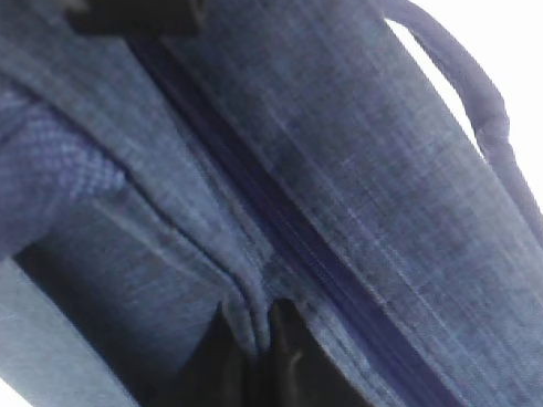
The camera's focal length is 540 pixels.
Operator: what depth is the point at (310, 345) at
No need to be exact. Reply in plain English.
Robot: About 10 cm.
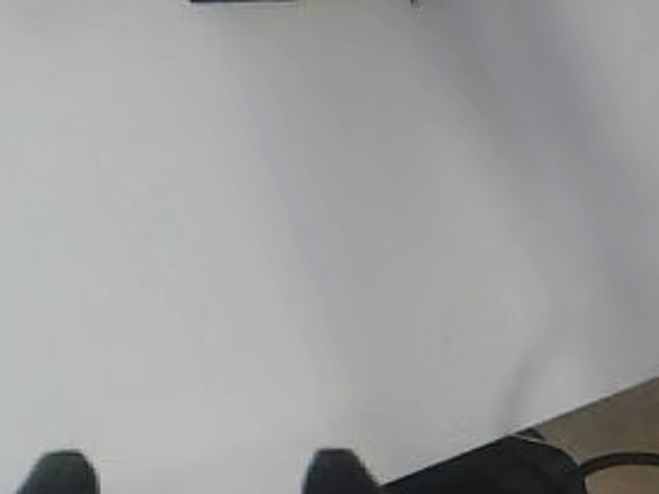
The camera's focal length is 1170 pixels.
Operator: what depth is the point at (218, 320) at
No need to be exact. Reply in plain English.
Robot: About 37 cm.
